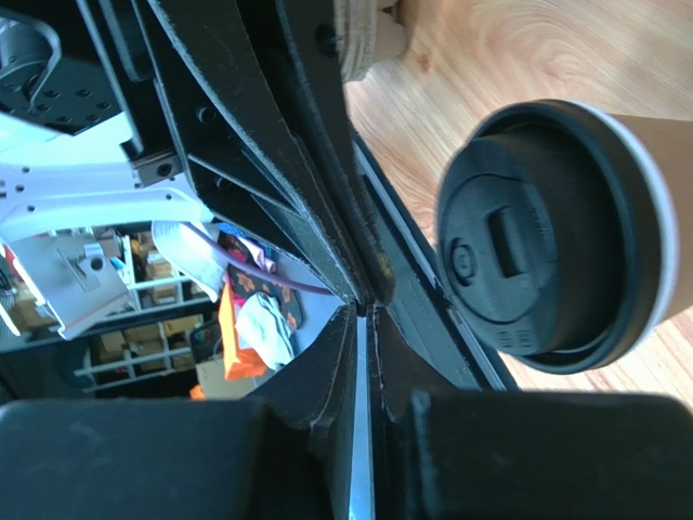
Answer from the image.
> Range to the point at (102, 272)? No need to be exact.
About 104 centimeters
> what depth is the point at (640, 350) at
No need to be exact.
About 23 centimeters
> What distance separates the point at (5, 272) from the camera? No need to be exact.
About 89 centimeters
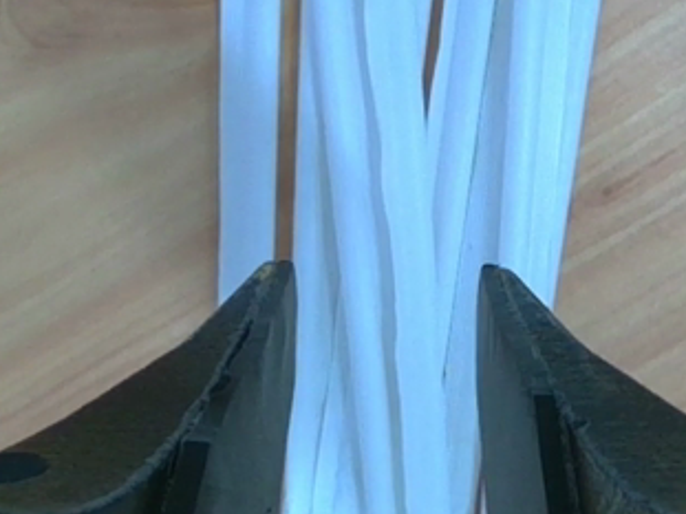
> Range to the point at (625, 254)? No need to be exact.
About 21 centimeters
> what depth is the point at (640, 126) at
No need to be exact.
About 20 centimeters
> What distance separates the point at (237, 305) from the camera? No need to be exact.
About 13 centimeters
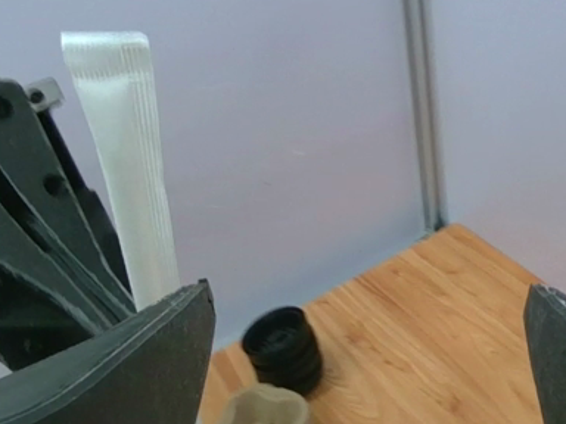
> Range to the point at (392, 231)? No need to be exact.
About 108 centimeters
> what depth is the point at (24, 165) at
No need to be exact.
About 24 centimeters
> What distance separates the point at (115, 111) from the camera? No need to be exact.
About 14 centimeters
